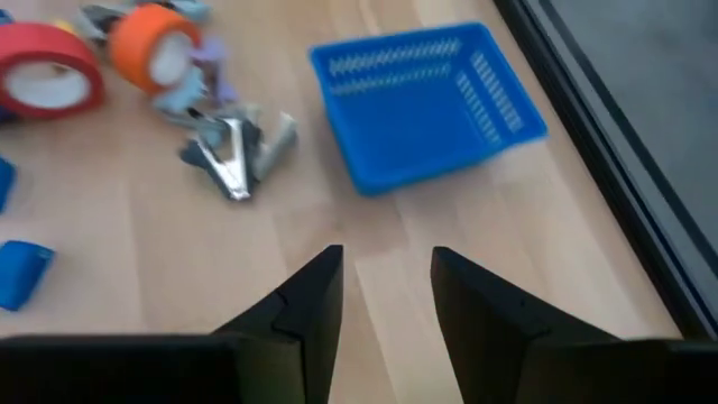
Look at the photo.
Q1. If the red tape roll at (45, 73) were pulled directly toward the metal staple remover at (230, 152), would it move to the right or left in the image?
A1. right

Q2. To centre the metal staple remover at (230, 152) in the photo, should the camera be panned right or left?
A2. left

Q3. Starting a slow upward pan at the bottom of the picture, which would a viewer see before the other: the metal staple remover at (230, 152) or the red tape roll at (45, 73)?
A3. the metal staple remover

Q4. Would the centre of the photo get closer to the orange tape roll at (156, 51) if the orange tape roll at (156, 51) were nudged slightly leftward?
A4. no

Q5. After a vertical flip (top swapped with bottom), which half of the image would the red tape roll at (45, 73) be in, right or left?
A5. left

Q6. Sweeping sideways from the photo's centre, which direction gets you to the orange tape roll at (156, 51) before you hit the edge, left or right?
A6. left

